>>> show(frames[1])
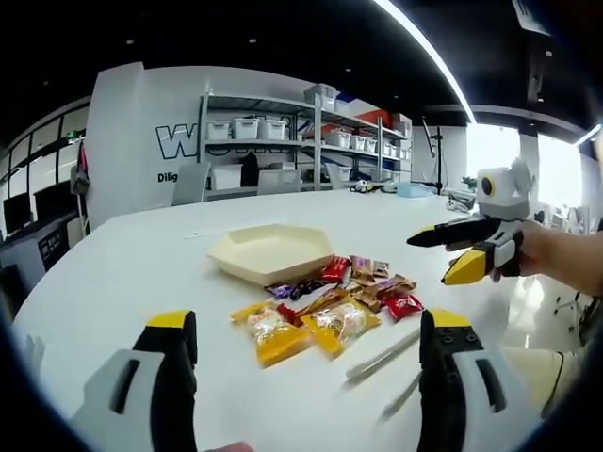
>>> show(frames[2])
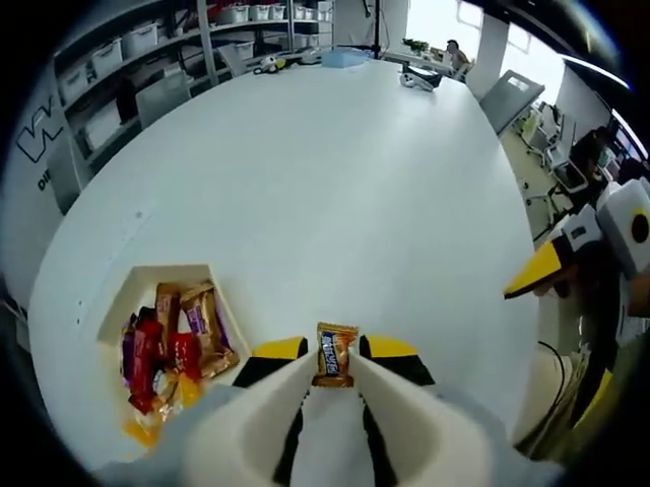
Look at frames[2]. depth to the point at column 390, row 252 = 8.4 inches
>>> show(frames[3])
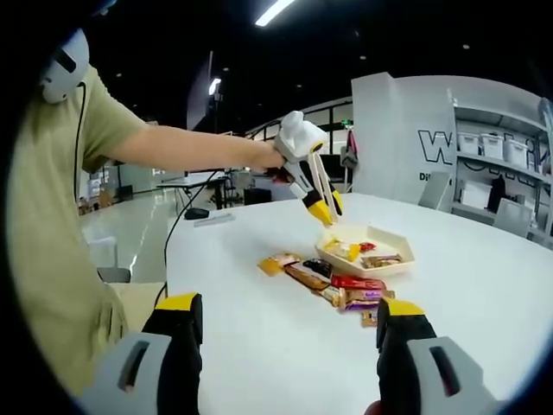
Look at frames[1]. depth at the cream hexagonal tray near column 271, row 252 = 14.0 inches
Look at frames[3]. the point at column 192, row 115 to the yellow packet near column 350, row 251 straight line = 43.1 inches
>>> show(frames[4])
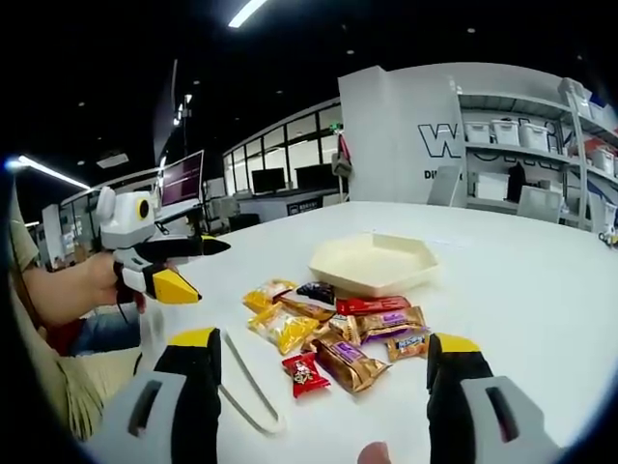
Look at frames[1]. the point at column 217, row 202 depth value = 36.4 inches
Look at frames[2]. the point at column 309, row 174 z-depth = 11.1 inches
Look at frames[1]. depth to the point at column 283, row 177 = 80.3 inches
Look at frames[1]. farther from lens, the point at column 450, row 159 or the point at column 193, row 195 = the point at column 450, row 159
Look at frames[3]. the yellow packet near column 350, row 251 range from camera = 13.2 inches
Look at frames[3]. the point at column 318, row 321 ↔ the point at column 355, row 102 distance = 126.2 inches
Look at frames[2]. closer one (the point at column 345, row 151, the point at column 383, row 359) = the point at column 383, row 359
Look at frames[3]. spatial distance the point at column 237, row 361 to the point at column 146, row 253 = 82.5 inches
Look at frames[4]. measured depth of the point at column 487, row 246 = 14.3 inches
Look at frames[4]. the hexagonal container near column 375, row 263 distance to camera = 13.9 inches
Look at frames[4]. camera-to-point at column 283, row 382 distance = 5.7 inches
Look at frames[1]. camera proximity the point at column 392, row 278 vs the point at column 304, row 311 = the point at column 304, row 311
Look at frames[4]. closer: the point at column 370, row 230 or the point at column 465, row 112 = the point at column 370, row 230
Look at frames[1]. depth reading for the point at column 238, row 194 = 88.5 inches
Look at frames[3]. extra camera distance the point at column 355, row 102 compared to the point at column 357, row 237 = 79.3 inches
